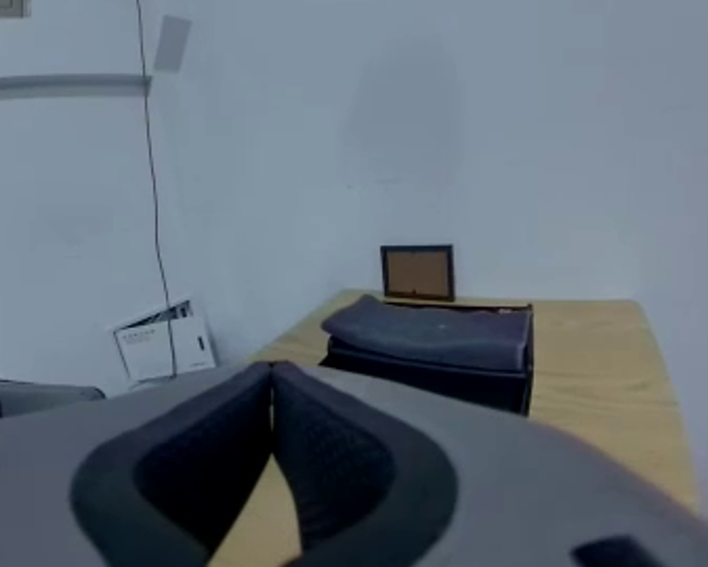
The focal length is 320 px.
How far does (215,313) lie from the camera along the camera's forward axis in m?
1.13

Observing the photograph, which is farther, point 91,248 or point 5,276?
point 91,248

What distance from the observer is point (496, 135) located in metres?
0.50

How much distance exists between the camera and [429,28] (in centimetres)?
46.3

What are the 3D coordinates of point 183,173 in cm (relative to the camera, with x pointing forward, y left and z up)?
(90.9, 56.3, 35.9)

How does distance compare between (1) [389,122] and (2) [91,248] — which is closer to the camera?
(1) [389,122]

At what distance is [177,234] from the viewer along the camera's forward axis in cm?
95.2

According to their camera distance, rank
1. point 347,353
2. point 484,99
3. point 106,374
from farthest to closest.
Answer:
1. point 106,374
2. point 484,99
3. point 347,353

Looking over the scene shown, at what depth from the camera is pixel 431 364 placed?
367 millimetres

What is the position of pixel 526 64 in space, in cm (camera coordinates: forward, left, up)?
(42.8, -30.1, 33.0)

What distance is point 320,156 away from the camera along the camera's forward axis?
0.68 metres

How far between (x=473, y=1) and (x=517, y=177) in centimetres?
31.0

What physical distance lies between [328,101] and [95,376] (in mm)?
1029

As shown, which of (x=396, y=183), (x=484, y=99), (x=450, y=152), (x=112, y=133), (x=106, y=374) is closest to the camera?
(x=484, y=99)

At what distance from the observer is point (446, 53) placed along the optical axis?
0.47m

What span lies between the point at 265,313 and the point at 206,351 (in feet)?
0.73

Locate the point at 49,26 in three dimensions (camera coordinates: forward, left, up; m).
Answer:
(0.418, 0.813, 0.684)

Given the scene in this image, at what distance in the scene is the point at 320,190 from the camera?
2.344 feet

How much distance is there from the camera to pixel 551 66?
412 mm

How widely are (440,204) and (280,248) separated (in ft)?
1.46

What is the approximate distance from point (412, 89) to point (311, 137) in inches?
10.04

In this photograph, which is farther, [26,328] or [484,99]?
[26,328]

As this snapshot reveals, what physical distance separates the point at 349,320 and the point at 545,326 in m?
0.32
